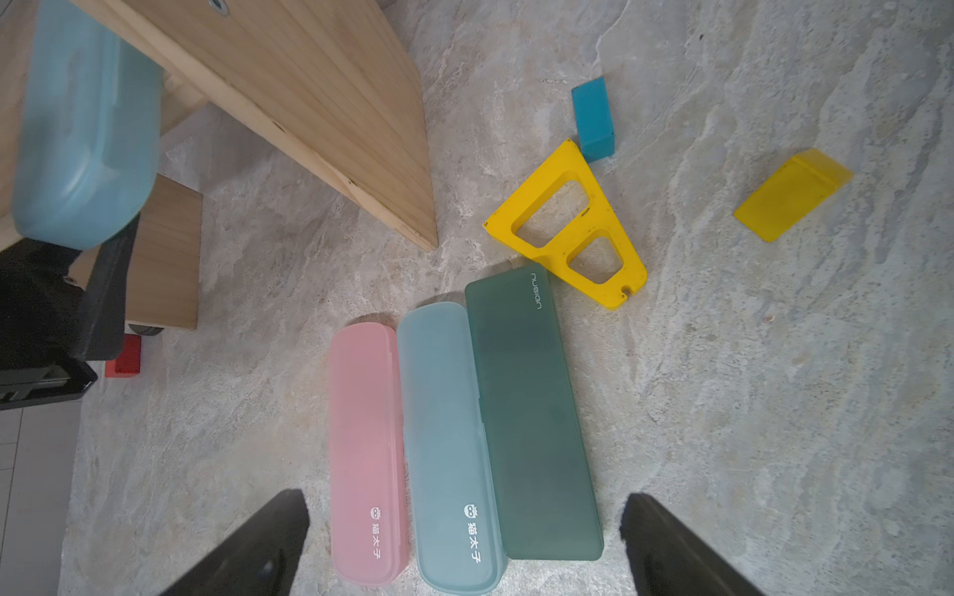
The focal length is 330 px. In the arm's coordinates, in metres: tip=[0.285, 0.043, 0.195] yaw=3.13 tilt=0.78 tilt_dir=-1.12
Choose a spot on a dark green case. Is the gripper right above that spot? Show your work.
Dark green case: pixel (528, 408)
Where the gripper would land: (558, 437)
Error right in the picture ~ -0.021 m
Error up in the picture ~ 0.019 m
Picture right, in the arm's axes = (cos(yaw), sin(yaw)) = (cos(3.13), sin(3.13)) = (-1.000, 0.012)
Picture up, in the arm's axes = (-sin(yaw), cos(yaw)) = (-0.012, -1.000)
Move = error right * picture right + error up * picture up = -0.021 * (-1.000, 0.012) + 0.019 * (-0.012, -1.000) = (0.021, -0.019) m
Goal = tip + move = (0.285, 0.043) + (0.021, -0.019) = (0.306, 0.024) m
Distance to move = sqrt(0.021**2 + (-0.019)**2) = 0.028 m
Lined up (within 0.02 m)? 0.028 >= 0.02, so no
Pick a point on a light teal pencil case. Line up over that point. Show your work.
Light teal pencil case: pixel (462, 559)
Where the gripper would land: (558, 437)
Error right in the picture ~ -0.086 m
Error up in the picture ~ -0.096 m
Picture right, in the arm's axes = (cos(yaw), sin(yaw)) = (cos(3.13), sin(3.13)) = (-1.000, 0.012)
Picture up, in the arm's axes = (-sin(yaw), cos(yaw)) = (-0.012, -1.000)
Move = error right * picture right + error up * picture up = -0.086 * (-1.000, 0.012) + (-0.096) * (-0.012, -1.000) = (0.087, 0.095) m
Goal = tip + move = (0.285, 0.043) + (0.087, 0.095) = (0.372, 0.138) m
Distance to move = sqrt(0.087**2 + 0.095**2) = 0.129 m
Lined up before moving (within 0.02 m)? 0.129 >= 0.02, so no
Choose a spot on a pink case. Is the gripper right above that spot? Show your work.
Pink case: pixel (365, 437)
Where the gripper would land: (558, 437)
Error right in the picture ~ -0.183 m
Error up in the picture ~ -0.010 m
Picture right, in the arm's axes = (cos(yaw), sin(yaw)) = (cos(3.13), sin(3.13)) = (-1.000, 0.012)
Picture up, in the arm's axes = (-sin(yaw), cos(yaw)) = (-0.012, -1.000)
Move = error right * picture right + error up * picture up = -0.183 * (-1.000, 0.012) + (-0.010) * (-0.012, -1.000) = (0.183, 0.008) m
Goal = tip + move = (0.285, 0.043) + (0.183, 0.008) = (0.468, 0.051) m
Distance to move = sqrt(0.183**2 + 0.008**2) = 0.183 m
Lined up (within 0.02 m)? 0.183 >= 0.02, so no
